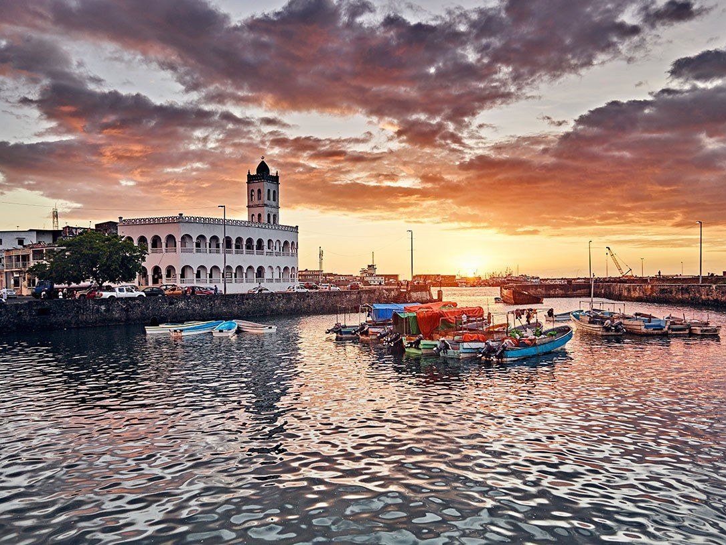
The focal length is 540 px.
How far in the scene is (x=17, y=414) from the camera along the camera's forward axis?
2259 centimetres

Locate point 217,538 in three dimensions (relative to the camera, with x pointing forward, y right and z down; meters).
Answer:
(11.43, -3.03, 5.58)

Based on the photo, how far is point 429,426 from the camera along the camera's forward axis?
19.7m

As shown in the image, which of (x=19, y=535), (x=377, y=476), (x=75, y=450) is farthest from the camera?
(x=75, y=450)

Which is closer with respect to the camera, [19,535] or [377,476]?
[19,535]

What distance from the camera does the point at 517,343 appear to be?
36636 millimetres

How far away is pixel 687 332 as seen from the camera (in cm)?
4905

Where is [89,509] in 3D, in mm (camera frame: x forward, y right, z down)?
(13103, -6456, 5628)

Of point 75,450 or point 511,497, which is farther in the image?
point 75,450

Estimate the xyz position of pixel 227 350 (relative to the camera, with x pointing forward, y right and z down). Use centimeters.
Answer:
(4264, -1054, 616)

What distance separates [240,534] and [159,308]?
195ft

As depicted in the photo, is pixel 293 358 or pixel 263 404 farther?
pixel 293 358

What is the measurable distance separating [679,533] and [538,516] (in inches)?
113

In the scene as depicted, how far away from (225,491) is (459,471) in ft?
20.6

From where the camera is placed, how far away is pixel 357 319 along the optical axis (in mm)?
78174

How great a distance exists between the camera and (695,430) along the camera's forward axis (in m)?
18.1

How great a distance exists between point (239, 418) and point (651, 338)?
3996cm

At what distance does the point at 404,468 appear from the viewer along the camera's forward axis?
1525 cm

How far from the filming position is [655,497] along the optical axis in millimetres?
12744

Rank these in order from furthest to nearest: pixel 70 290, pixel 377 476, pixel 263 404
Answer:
pixel 70 290, pixel 263 404, pixel 377 476

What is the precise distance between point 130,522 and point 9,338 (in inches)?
1893

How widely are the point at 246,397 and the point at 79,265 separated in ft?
191

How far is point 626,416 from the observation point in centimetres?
2011
